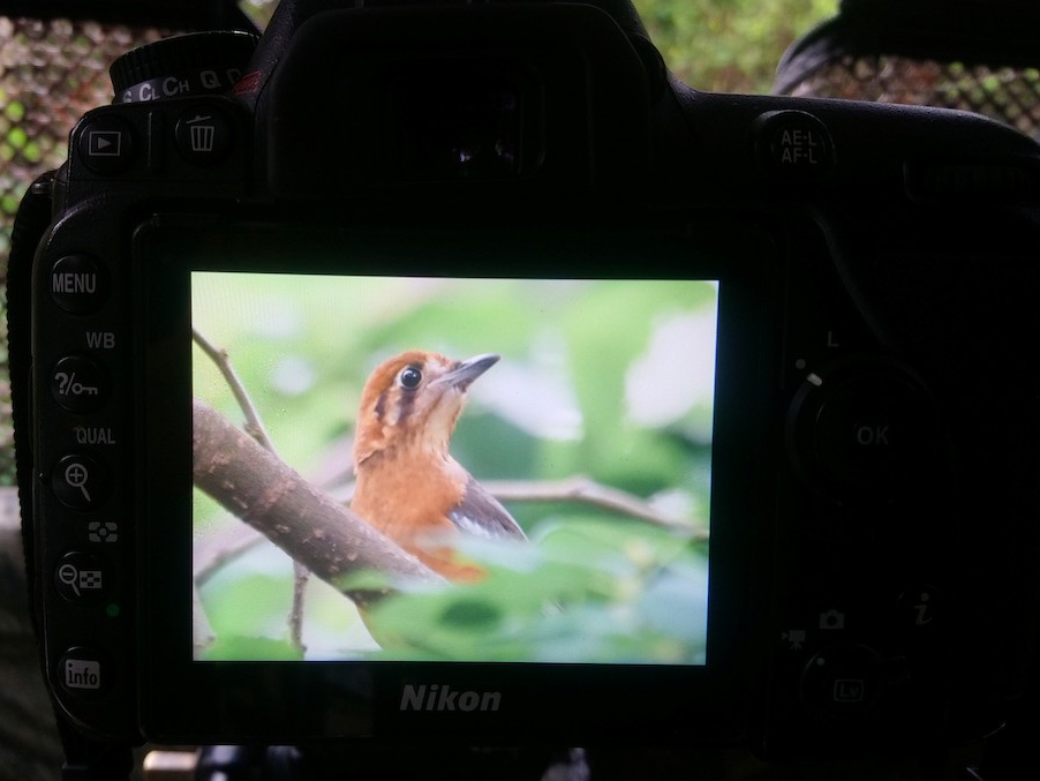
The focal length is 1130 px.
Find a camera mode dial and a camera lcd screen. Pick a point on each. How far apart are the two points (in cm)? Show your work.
Camera mode dial: at (182, 67), depth ≈ 14.6 cm
Camera lcd screen: at (502, 433), depth ≈ 14.3 cm
Gap across the image ≈ 6.3 cm
Depth gap = 14.6 - 14.3 = 0.3 cm
Distance = √(gap across the image² + depth gap²) = √(6.3² + 0.3²) = 6.3 cm
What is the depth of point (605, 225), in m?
0.14
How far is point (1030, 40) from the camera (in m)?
0.19
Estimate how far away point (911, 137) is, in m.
0.14
